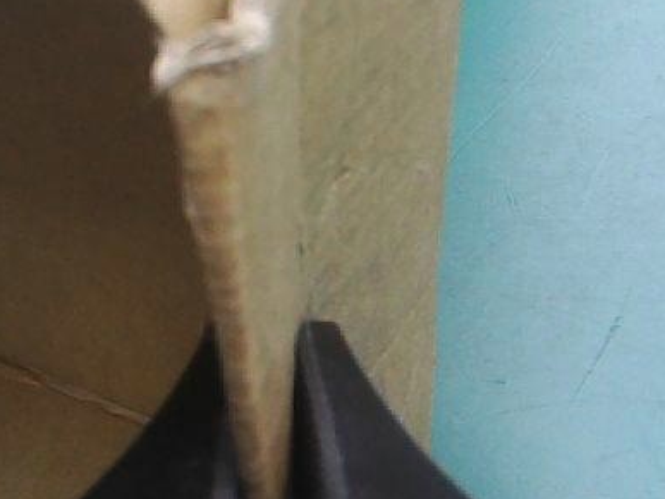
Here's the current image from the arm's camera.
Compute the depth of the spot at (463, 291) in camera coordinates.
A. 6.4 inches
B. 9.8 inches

B

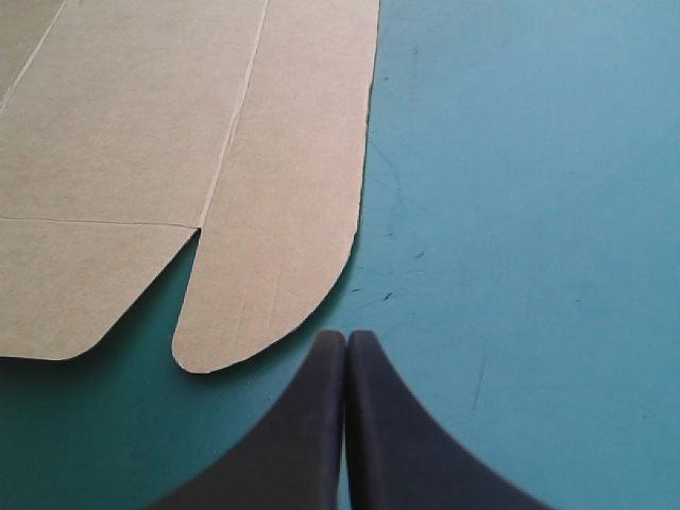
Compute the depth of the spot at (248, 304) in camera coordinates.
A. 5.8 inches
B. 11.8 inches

B

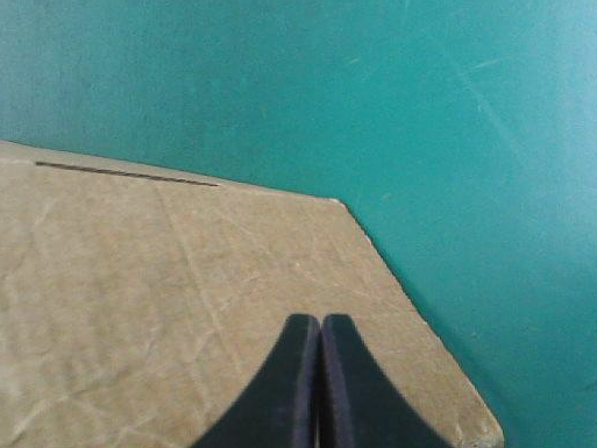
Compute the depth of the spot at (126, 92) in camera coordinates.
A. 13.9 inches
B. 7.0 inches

A

